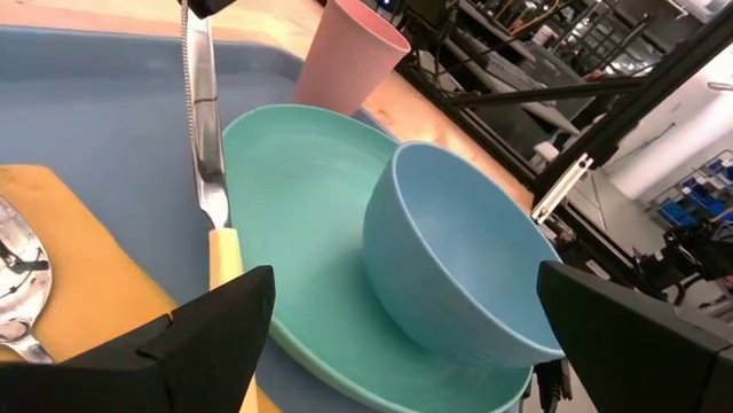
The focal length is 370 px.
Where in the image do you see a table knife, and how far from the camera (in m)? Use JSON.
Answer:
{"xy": [205, 137], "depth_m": 0.147}

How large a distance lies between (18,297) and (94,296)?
0.022m

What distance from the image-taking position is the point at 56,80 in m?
0.216

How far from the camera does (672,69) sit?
1.755 feet

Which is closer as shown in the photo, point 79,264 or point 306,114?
point 79,264

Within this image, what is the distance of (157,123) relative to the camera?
241 millimetres

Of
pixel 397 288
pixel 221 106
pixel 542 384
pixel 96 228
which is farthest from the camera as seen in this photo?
pixel 221 106

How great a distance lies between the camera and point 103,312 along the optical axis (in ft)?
0.464

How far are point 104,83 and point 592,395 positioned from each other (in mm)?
298

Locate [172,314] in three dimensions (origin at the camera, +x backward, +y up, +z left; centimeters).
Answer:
(-7.5, -2.1, 4.0)

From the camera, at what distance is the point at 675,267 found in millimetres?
609

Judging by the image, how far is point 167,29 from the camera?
33.9cm

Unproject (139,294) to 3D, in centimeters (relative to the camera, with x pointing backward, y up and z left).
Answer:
(-15.3, -3.5, 9.6)

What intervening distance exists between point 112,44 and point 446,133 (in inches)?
18.35

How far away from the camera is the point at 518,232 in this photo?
279mm

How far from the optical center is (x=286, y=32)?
0.514 metres

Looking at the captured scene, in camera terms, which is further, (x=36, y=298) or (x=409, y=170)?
(x=409, y=170)

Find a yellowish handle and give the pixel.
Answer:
(225, 255)

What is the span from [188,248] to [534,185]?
604 mm
